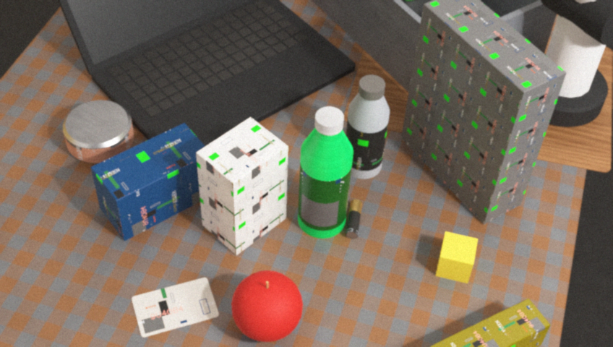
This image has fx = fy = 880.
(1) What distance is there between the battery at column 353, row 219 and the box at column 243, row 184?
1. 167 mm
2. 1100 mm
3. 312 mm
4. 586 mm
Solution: 1. 167 mm
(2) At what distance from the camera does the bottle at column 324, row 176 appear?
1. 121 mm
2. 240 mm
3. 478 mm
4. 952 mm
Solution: 4. 952 mm
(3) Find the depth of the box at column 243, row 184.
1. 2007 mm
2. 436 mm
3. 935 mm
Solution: 3. 935 mm
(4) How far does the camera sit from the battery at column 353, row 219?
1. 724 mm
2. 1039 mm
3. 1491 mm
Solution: 2. 1039 mm
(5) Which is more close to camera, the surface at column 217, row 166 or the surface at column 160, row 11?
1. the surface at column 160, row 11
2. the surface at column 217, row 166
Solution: 2. the surface at column 217, row 166
